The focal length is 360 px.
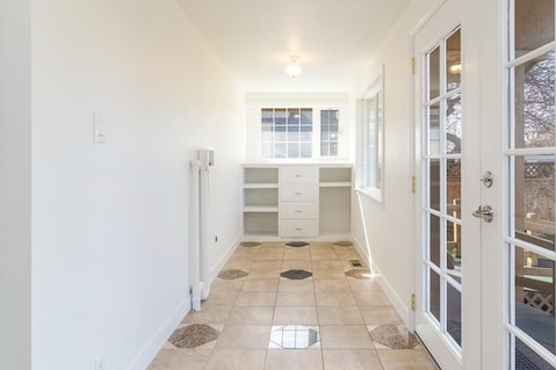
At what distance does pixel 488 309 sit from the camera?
1424 mm

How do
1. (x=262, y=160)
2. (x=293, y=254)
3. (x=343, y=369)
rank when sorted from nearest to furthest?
(x=343, y=369) → (x=293, y=254) → (x=262, y=160)

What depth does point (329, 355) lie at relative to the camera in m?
2.18

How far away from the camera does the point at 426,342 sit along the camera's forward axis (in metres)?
2.15

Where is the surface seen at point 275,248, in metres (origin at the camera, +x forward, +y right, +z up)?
(4.86, -0.02, -0.85)

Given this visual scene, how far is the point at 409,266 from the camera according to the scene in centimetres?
240

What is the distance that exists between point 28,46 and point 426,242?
212 cm

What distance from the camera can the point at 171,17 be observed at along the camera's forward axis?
2356mm

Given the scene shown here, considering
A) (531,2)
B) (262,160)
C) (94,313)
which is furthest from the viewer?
(262,160)

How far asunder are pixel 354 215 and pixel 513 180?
3.76 m

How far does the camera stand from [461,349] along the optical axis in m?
1.70

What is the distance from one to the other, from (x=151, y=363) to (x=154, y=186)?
39.5 inches

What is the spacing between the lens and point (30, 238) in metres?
1.21

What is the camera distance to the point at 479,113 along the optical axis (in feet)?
4.75

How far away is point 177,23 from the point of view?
2.46 metres

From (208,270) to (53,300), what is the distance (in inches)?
75.1

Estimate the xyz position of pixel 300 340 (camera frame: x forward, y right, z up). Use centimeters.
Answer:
(237, 15, -100)

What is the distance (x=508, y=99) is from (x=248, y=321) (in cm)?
219

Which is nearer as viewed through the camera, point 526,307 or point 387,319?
point 526,307

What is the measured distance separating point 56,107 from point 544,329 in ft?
5.97

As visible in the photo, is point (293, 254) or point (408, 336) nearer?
point (408, 336)

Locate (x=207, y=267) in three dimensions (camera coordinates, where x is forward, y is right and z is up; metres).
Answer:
(3.11, -0.59, -0.69)

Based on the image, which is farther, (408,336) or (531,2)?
(408,336)
